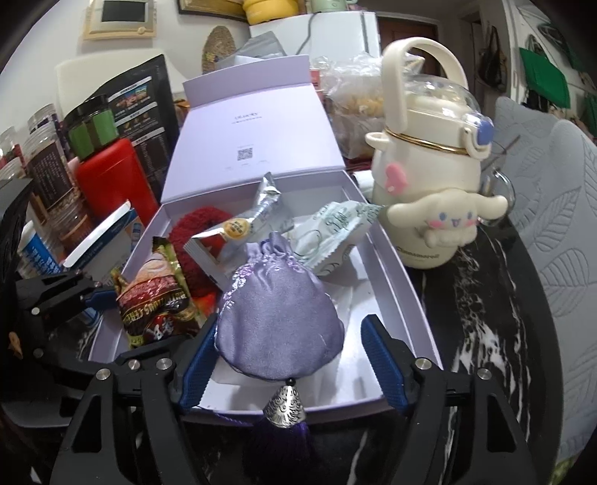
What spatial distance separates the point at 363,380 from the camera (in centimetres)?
13.4

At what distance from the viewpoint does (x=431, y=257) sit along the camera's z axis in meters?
0.168

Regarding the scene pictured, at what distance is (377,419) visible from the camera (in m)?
0.114

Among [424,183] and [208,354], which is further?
[424,183]

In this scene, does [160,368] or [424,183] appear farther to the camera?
[424,183]

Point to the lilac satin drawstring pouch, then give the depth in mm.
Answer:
(278,317), 95 mm

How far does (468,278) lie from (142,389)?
254 millimetres

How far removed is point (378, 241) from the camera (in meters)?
0.166

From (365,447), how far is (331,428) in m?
0.027

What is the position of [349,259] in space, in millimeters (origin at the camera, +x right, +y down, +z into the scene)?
(53, 4, 214)

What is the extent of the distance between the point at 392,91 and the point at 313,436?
226 millimetres

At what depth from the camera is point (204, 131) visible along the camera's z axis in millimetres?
284

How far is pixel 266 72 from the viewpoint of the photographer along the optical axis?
295mm

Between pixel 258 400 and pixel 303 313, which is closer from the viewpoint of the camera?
pixel 303 313

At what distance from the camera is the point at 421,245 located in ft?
0.526

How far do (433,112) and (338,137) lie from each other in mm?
292

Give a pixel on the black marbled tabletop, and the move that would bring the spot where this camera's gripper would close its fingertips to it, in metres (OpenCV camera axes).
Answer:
[485, 317], offset (0.169, 0.019, 0.016)

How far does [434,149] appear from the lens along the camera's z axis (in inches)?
4.63

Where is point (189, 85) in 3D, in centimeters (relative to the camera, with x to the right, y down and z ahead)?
(-18.1, -29.4, 29.1)
